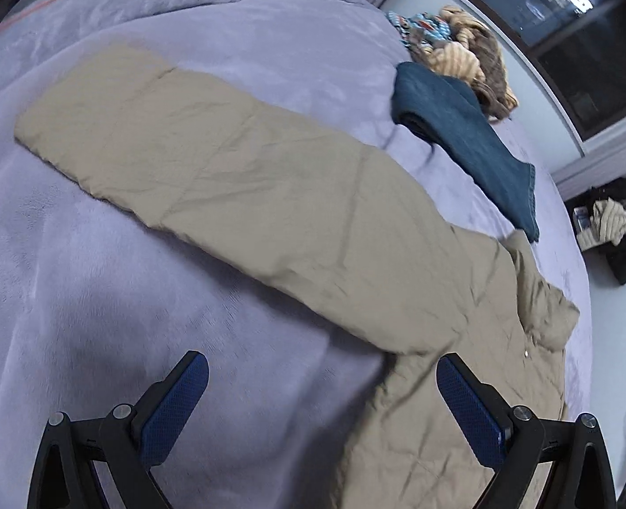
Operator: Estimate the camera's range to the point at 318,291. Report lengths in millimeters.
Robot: roughly 141 mm
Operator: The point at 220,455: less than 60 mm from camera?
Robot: nope
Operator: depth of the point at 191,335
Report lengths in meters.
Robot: roughly 0.140 m
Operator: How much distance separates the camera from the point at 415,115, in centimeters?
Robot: roughly 35.5 cm
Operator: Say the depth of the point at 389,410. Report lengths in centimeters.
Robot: roughly 15.9 cm
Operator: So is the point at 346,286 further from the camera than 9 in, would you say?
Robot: nope
